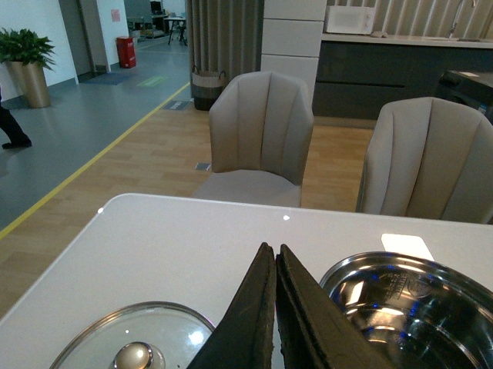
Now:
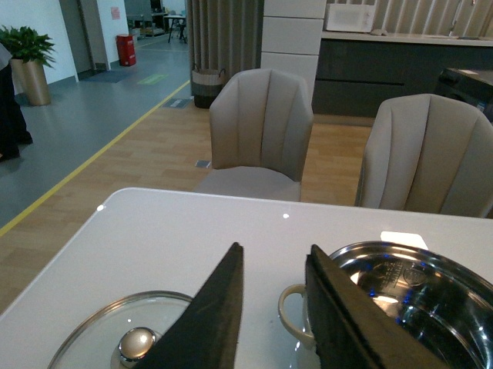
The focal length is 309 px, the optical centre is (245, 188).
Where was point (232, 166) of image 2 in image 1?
[232, 169]
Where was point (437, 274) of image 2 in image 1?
[445, 287]
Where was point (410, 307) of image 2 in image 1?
[417, 320]
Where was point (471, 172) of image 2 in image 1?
[473, 176]
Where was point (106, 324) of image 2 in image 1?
[103, 334]
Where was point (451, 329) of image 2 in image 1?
[459, 344]
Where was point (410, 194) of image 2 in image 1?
[411, 198]
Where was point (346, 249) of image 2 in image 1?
[349, 260]
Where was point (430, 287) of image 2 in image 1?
[438, 300]
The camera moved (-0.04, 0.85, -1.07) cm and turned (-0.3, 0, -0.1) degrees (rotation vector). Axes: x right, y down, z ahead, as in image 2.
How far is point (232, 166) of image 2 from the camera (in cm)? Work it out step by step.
In image 1: (232, 169)
Lens distortion: small
Without the rotation = (232, 169) rotated by (0.3, 0, 0.1) degrees = (232, 167)
Shift in y = 167 - 166 = 1 px, too small to triangulate
Depth: about 147.0 cm
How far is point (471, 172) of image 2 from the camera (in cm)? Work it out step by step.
In image 1: (473, 176)
Lens distortion: small
Without the rotation = (473, 176) rotated by (0.3, 0, 0.1) degrees = (473, 175)
Shift in y = 175 - 172 = 3 px, too small to triangulate
Depth: about 94.7 cm
